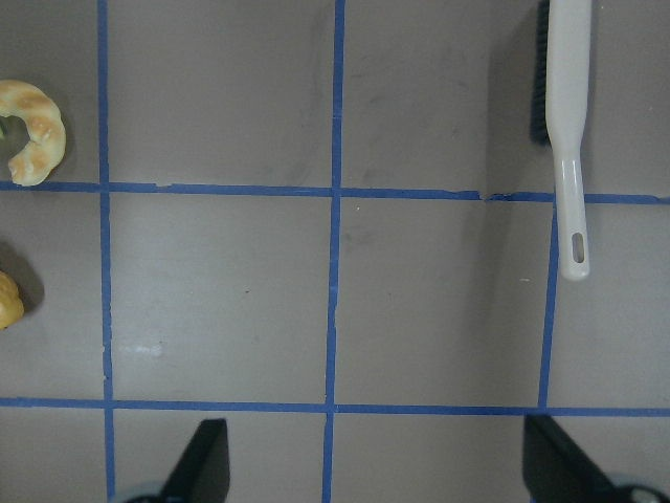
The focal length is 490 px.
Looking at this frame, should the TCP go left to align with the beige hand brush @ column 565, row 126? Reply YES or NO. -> NO
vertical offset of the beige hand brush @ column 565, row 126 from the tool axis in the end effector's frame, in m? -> Up: 0.145 metres.
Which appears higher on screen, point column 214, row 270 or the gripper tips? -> Point column 214, row 270.
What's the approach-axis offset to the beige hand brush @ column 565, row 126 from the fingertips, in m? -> Roughly 0.310 metres.
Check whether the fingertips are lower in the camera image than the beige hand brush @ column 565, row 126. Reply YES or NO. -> YES.
